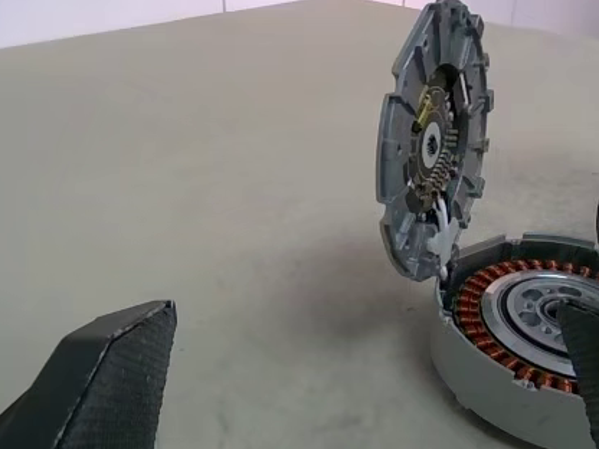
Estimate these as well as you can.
<question>Would you say the spot at pixel [494, 367] or the spot at pixel [268, 241] is farther from the camera?</question>
<answer>spot at pixel [268, 241]</answer>
<question>Along the viewing direction, how far away is the spot at pixel [475, 269] (cm)? Leave out the unit.</question>
<answer>18.4</answer>
<question>What's the range from the camera to the spot at pixel [439, 69] (cm)? Leave out the unit.</question>
<answer>15.8</answer>
<question>The spot at pixel [318, 261] is it farther from camera than the spot at pixel [491, 288]? (yes/no)</question>
<answer>yes</answer>
<question>distance camera the spot at pixel [298, 435]
Use cm. Leave out the unit.</question>
<answer>14.8</answer>
<question>Can you measure the spot at pixel [268, 241] to the spot at pixel [318, 261] (cm)? Leave out the unit.</question>
<answer>2.5</answer>
<question>how far is the spot at pixel [491, 288] from the spot at pixel [298, 435] in real life
Use cm. Leave out the unit.</question>
<answer>7.3</answer>
